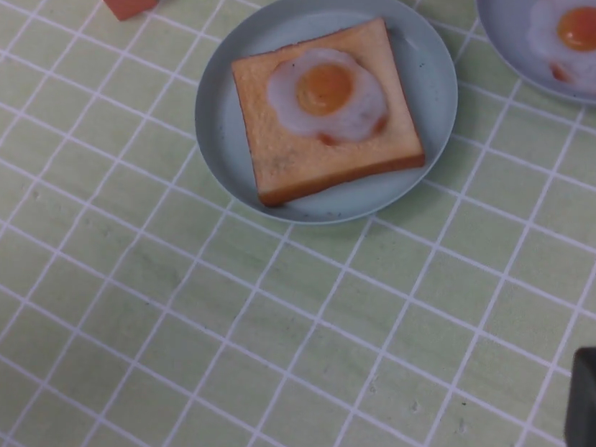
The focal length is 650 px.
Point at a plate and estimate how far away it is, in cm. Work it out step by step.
Position in the image: (318, 12)
Edges: (195, 106), (456, 106)
Size in the image = 456 - 195 = 261 px
Physical size: about 18.6 cm
Depth = focal length * physical size / size in the image = 650 * 18.6 / 261 = 46.3 cm
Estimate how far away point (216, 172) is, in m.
0.451
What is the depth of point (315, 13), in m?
0.497
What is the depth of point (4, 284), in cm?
46.5
